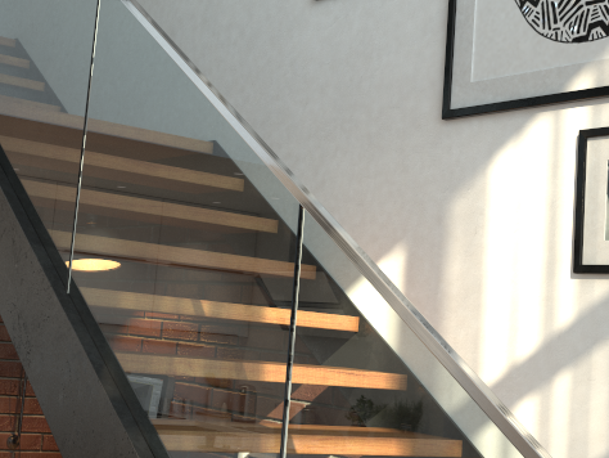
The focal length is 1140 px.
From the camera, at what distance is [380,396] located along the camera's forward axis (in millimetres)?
2159

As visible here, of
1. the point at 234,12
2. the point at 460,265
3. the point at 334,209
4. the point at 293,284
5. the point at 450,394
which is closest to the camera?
the point at 450,394

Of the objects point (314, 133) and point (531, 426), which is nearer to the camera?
point (531, 426)

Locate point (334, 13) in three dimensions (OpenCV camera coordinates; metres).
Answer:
(0.11, -0.81, 4.29)

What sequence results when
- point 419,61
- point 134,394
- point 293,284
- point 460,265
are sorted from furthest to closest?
1. point 419,61
2. point 460,265
3. point 134,394
4. point 293,284

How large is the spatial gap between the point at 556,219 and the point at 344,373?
1.33m

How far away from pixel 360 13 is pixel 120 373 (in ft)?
6.02

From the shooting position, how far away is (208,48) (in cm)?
497

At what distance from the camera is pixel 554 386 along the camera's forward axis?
3309 millimetres

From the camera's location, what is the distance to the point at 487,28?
364 cm

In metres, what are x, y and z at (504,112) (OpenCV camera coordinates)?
(0.62, -0.36, 3.57)

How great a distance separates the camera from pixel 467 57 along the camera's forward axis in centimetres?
370

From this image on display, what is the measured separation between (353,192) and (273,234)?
1.63 m

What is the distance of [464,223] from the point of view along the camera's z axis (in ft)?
12.0

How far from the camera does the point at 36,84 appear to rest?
3.57 metres

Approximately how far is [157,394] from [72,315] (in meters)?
0.48

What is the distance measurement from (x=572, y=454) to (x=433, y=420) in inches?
52.1

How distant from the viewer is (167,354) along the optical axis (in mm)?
2757

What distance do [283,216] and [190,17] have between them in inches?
113

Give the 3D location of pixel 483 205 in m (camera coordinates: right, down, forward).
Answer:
(0.55, -0.08, 3.59)

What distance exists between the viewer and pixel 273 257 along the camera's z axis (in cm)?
247

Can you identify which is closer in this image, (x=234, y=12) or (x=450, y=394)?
(x=450, y=394)

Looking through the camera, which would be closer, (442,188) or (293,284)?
(293,284)
